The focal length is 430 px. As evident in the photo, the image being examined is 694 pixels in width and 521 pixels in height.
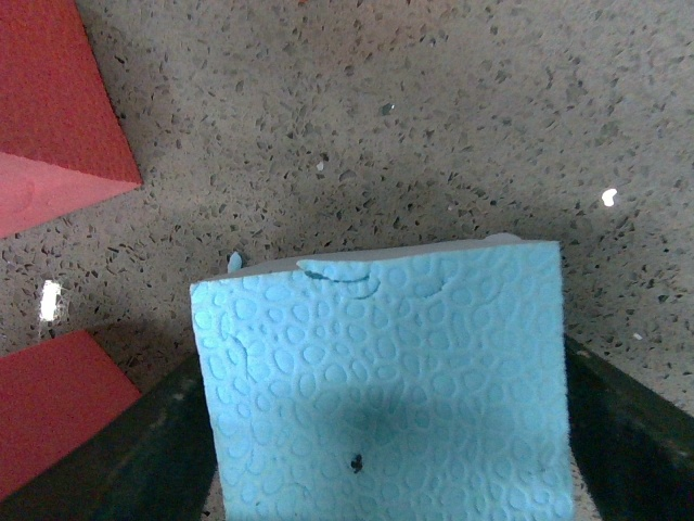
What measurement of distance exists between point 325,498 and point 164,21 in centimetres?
13.1

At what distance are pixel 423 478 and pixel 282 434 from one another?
0.02 metres

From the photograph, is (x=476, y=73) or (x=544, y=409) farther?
(x=476, y=73)

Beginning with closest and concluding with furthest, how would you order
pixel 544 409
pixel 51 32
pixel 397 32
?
pixel 544 409 < pixel 51 32 < pixel 397 32

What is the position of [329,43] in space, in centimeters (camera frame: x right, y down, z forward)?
(-0.5, -6.4, 12.4)

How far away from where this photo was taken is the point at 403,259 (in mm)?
65

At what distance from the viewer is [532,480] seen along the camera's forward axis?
6.6 centimetres

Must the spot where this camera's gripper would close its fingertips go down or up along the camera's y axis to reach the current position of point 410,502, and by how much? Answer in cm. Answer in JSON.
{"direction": "down", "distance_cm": 1.8}

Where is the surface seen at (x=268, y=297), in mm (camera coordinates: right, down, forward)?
(-12, 5, 65)

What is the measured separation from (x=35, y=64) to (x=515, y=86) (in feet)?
0.40

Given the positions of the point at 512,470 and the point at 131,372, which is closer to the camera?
the point at 512,470

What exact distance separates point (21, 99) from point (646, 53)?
0.521 feet

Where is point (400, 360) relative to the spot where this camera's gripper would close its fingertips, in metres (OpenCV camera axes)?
(-0.002, -0.004, -0.036)

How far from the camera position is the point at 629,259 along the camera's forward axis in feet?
0.41

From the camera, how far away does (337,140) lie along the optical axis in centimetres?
12.5

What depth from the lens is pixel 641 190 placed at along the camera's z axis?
0.12 metres

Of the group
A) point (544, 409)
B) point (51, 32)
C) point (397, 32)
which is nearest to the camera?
point (544, 409)

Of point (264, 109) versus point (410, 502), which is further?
point (264, 109)

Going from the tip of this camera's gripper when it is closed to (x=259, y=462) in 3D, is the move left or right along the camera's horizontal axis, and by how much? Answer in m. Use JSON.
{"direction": "left", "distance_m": 0.024}

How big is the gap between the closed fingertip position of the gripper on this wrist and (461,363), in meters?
0.04

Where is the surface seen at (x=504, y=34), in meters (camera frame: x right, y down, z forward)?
(0.046, -0.067, 0.124)

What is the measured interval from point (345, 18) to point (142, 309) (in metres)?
0.10

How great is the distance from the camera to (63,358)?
11.4cm

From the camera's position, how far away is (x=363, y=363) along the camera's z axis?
0.07 meters

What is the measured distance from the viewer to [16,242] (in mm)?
126

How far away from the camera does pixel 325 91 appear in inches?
4.91

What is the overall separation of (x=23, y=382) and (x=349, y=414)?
8.0cm
